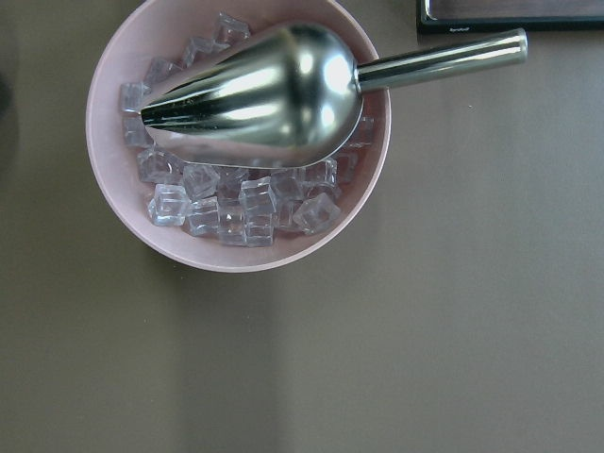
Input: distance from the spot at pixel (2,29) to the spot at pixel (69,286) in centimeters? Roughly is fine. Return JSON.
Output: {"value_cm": 24}
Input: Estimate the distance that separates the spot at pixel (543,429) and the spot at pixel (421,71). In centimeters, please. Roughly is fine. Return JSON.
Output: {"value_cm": 31}
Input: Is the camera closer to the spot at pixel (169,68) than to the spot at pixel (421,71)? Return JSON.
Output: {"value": false}
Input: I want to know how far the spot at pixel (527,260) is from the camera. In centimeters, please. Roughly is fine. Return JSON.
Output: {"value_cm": 36}
